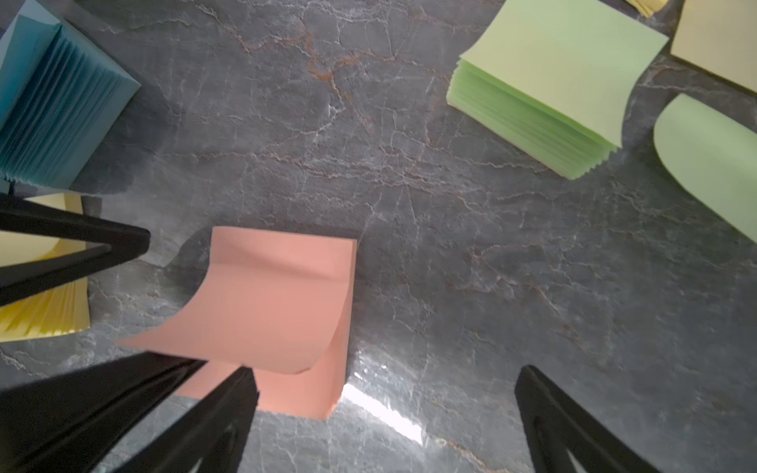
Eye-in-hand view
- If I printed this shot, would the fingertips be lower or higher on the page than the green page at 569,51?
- In the shot, the fingertips appear lower than the green page at 569,51.
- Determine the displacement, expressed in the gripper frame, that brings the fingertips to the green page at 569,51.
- I'd say 9.2 cm to the right, 10.3 cm up and 9.6 cm forward.
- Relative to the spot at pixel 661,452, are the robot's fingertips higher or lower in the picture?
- In the picture, the robot's fingertips appear higher than the spot at pixel 661,452.
